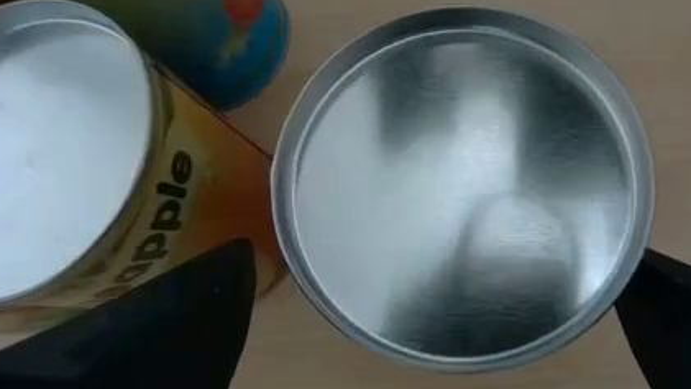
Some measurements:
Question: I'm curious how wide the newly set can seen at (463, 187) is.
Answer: 0.068 m.

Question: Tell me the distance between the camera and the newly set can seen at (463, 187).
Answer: 0.098 m.

